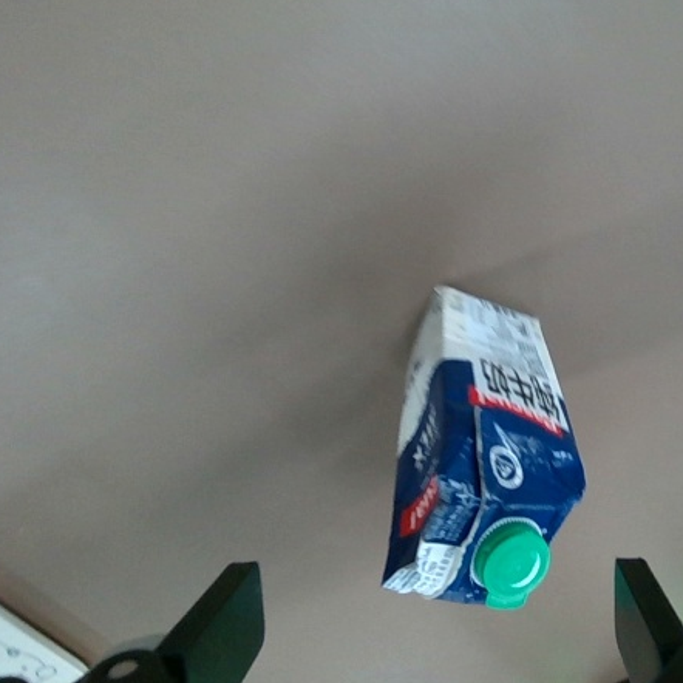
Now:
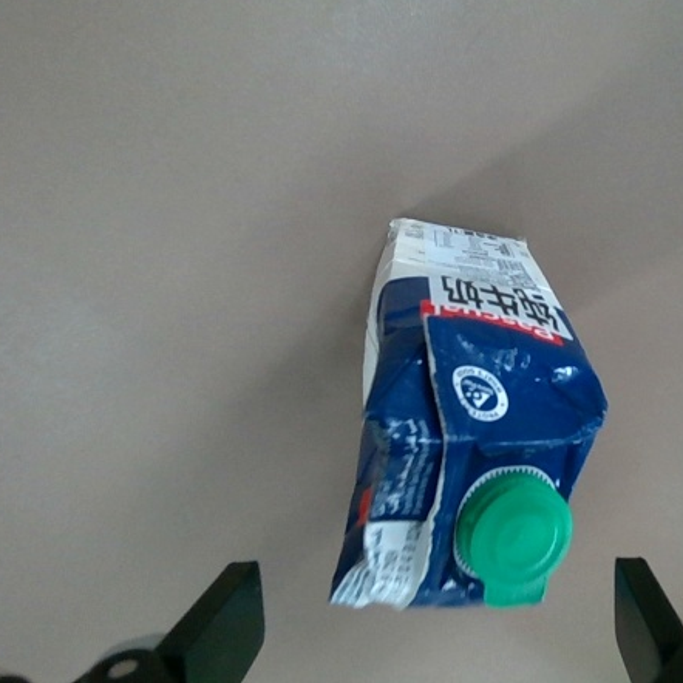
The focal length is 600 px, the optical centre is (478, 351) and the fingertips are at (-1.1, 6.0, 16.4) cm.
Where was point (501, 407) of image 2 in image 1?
[518, 479]
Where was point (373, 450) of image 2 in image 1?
[426, 488]
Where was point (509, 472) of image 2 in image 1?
[515, 521]
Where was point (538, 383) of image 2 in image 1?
[543, 464]
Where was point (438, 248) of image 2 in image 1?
[474, 324]
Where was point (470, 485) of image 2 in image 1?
[489, 526]
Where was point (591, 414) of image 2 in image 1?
[573, 491]
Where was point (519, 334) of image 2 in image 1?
[535, 425]
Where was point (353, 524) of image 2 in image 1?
[397, 532]
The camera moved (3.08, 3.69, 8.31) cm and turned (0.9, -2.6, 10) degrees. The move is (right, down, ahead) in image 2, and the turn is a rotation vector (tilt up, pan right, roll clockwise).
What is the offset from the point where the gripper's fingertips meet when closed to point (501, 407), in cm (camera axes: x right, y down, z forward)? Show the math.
Same point in image 1: (518, 479)
Lens distortion: small
With the camera's turn undone = (518, 479) rotated by (-0.9, 2.6, -10) degrees = (568, 478)
Disparity in y = 478 − 407 = 71 px
Pixels from centre = 478 − 351 = 127 px
Depth = (focal length × move down − pixels from centre × move ahead) / disparity = (600 × 3.69 − 127 × 8.31) / 71 = (2214 − 1055.37) / 71 = 1158.63 / 71 = 16.3 cm
Right of the camera = (x − centre x) × depth / focal length = (501 − 478) × 16.3 / 600 = 0.6 cm
Down from the camera = (y − centre y) × depth / focal length = (407 − 351) × 16.3 / 600 = 1.5 cm
From the fingertips = (right, down, depth) − fingertips = (0.6, 1.5, 16.3) − (-1.1, 6.0, 16.4) = (1.7, -4.5, -0.1) cm
Is that point where the fingertips would close? no
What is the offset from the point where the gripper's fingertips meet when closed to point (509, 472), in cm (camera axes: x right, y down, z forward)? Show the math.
Same point in image 1: (515, 521)
Lens distortion: small
With the camera's turn undone = (515, 521) rotated by (-0.9, 2.6, -10) degrees = (573, 521)
Disparity in x = 573 − 509 = 64 px
Pixels from centre = 573 − 478 = 95 px
Depth = (focal length × move right − pixels from centre × move ahead) / disparity = (600 × 3.08 − 95 × 8.31) / 64 = (1848 − 789.45) / 64 = 1058.55 / 64 = 16.5 cm
Right of the camera = (x − centre x) × depth / focal length = (509 − 478) × 16.5 / 600 = 0.9 cm
Down from the camera = (y − centre y) × depth / focal length = (472 − 351) × 16.5 / 600 = 3.3 cm
From the fingertips = (right, down, depth) − fingertips = (0.9, 3.3, 16.5) − (-1.1, 6.0, 16.4) = (2.0, -2.7, 0.1) cm
Is that point where the fingertips would close? no
